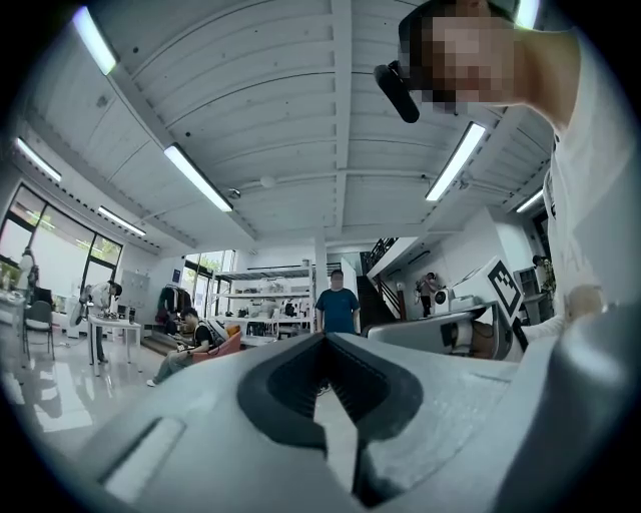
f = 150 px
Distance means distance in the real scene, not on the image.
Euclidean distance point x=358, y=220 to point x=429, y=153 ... 182 centimeters
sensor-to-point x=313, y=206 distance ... 261 centimeters
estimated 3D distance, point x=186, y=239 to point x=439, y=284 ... 740 centimeters
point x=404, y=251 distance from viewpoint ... 426 centimeters
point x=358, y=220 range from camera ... 312 centimeters
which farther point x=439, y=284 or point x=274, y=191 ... Point x=439, y=284
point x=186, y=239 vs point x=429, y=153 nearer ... Point x=429, y=153
